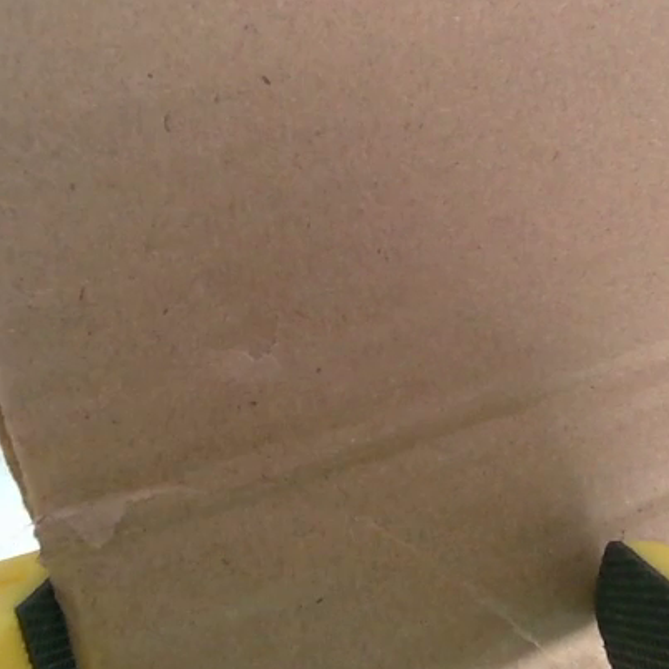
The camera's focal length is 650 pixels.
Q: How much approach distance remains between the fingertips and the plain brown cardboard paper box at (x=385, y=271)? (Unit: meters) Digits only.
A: 0.008
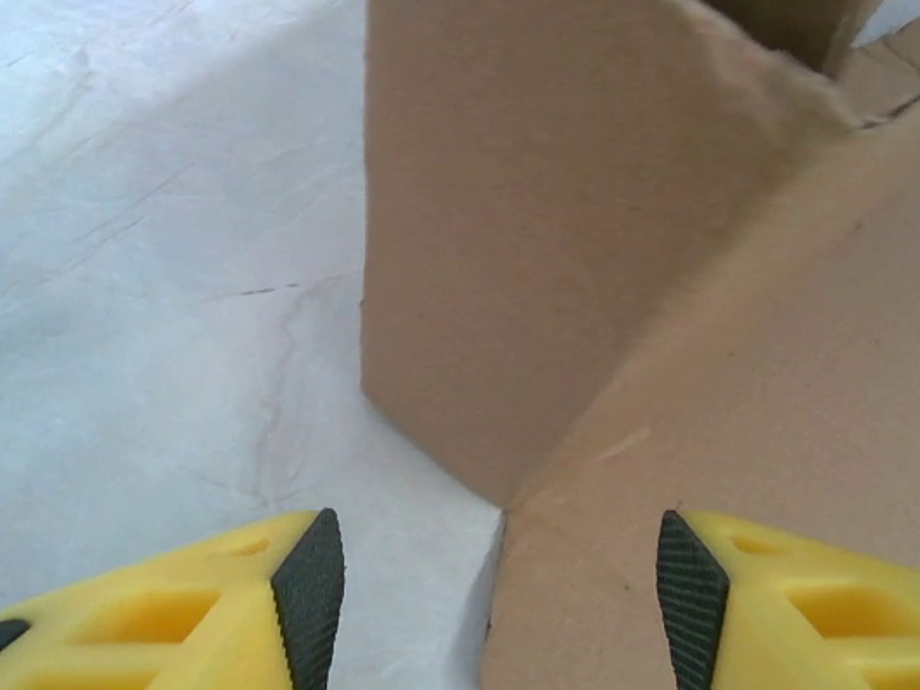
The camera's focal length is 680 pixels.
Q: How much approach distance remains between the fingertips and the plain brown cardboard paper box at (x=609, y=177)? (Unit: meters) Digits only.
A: 0.014
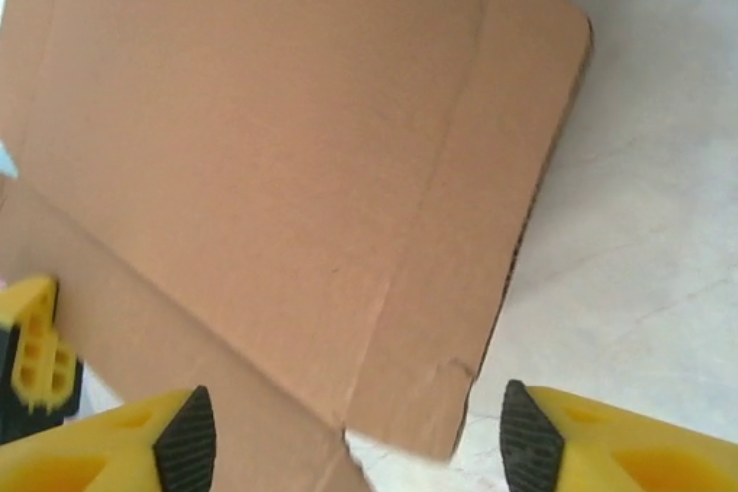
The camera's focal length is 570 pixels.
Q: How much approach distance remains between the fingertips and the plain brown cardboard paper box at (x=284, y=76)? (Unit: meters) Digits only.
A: 0.137
